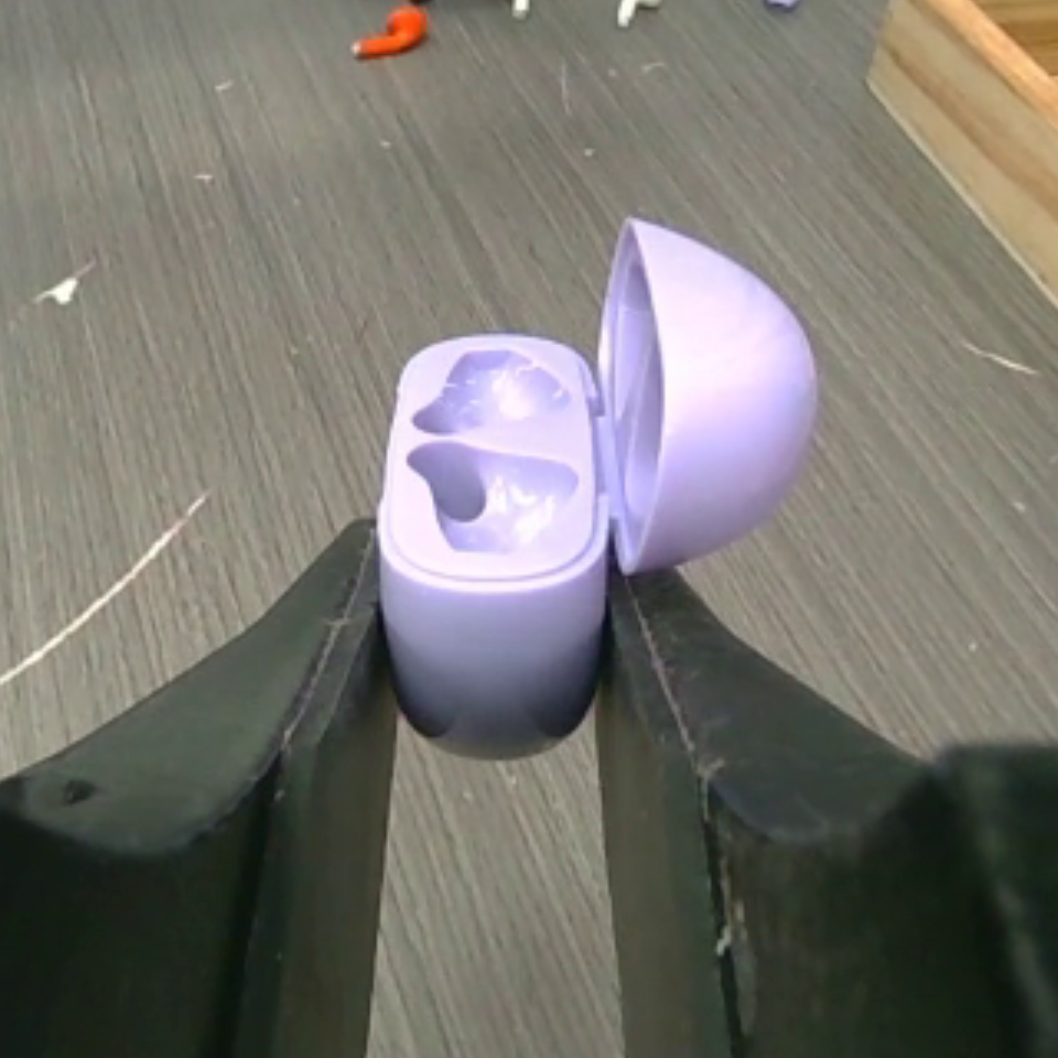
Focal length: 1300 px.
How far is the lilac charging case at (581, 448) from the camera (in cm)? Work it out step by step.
Real size ≈ 4.6 cm
Edges: (391, 655), (745, 271)
Apparent size = √((745 - 391)² + (655 - 271)²) = 522 px
Distance from the camera = focal length × real size / apparent size = 1300 × 4.6 / 522 = 11.5 cm
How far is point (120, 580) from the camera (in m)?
0.326
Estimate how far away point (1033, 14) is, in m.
0.491
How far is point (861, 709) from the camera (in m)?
0.315
